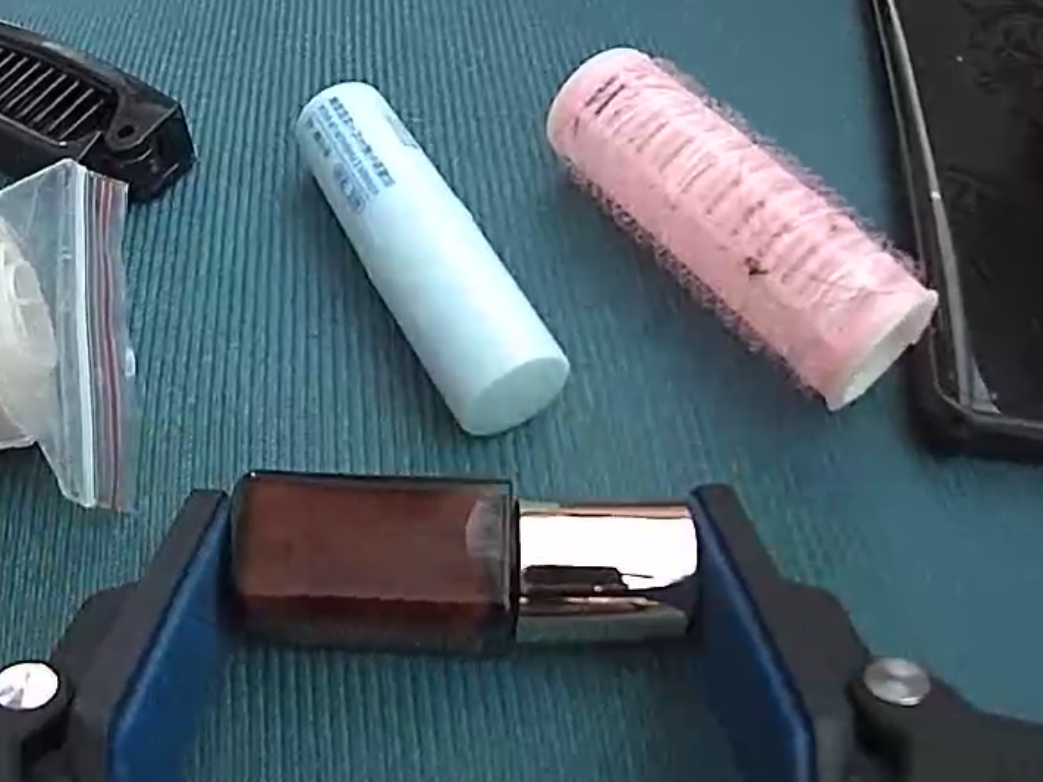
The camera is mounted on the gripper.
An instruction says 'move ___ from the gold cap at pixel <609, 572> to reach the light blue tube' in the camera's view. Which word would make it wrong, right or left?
right
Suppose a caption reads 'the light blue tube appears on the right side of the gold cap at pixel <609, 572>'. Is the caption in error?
yes
